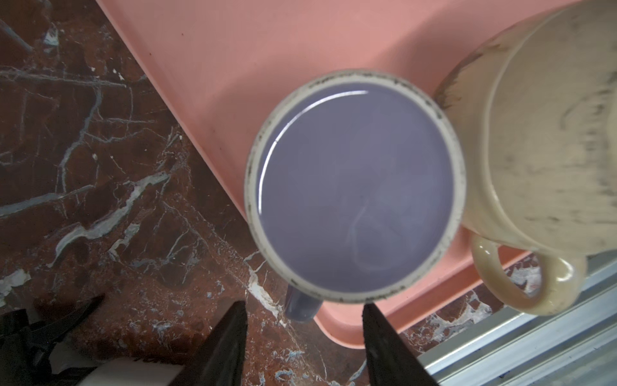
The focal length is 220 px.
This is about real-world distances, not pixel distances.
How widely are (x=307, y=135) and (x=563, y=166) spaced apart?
0.084 meters

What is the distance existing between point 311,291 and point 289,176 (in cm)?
3.9

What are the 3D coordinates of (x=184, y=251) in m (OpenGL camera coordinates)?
(-0.098, -0.044, -0.172)

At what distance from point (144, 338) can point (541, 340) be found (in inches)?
12.92

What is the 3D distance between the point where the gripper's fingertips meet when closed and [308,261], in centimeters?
3.3

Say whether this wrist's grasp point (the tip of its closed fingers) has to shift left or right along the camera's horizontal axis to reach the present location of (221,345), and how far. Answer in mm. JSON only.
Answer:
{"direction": "left", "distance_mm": 27}

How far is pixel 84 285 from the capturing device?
0.178 meters

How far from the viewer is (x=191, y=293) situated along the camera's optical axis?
0.177 meters

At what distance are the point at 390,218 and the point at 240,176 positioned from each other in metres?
0.117

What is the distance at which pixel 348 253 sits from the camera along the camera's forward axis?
0.076 meters

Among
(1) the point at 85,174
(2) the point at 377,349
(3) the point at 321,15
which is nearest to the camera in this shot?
(2) the point at 377,349

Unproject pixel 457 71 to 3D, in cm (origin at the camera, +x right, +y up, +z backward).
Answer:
(7.2, 5.4, -10.4)

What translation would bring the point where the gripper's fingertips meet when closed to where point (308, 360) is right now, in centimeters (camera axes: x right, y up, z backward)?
(0.2, -8.2, -8.9)

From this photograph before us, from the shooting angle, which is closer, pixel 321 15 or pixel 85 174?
pixel 321 15

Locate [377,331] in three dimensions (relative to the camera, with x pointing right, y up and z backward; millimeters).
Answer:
(25, -46, -76)

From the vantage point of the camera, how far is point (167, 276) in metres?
0.175

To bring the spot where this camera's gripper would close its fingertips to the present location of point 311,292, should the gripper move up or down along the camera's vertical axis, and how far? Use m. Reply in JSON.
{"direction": "up", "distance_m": 0.017}

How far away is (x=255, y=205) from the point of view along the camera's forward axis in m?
0.074

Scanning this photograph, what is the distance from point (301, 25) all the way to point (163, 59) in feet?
0.322

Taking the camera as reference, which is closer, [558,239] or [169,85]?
[558,239]

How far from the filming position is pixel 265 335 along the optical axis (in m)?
0.181

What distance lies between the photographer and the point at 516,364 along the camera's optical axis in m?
0.177

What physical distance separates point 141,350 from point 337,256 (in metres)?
0.216

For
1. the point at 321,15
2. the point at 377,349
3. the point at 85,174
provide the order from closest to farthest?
1. the point at 377,349
2. the point at 321,15
3. the point at 85,174

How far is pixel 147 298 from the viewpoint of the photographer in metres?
0.179

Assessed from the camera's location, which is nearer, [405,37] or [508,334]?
[405,37]

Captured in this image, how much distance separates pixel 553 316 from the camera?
0.172 meters
